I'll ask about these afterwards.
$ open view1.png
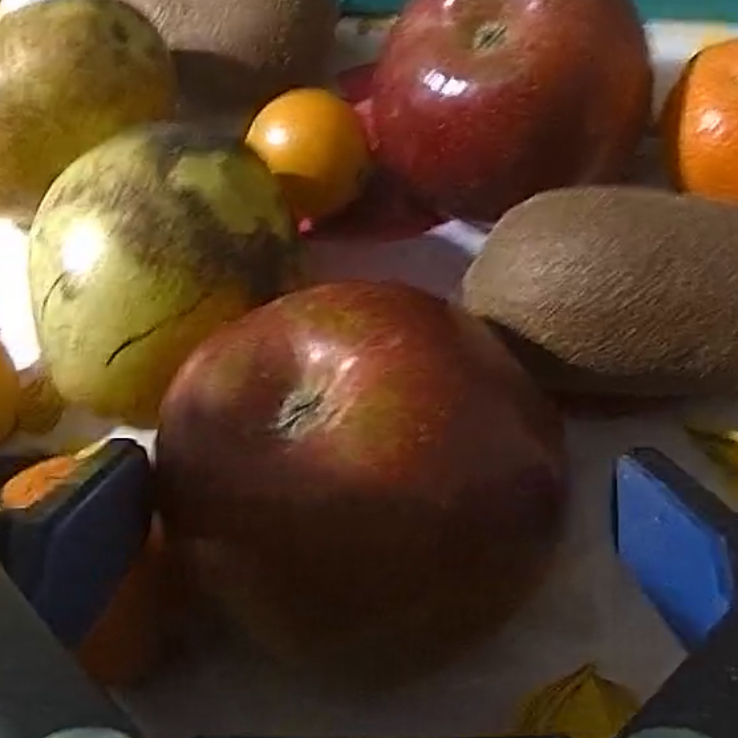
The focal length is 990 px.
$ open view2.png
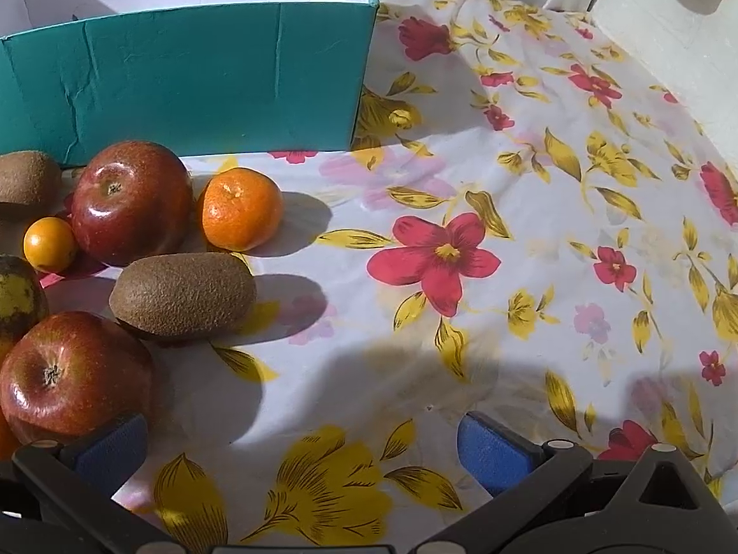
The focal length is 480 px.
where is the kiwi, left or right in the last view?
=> left
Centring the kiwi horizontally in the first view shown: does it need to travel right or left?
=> left
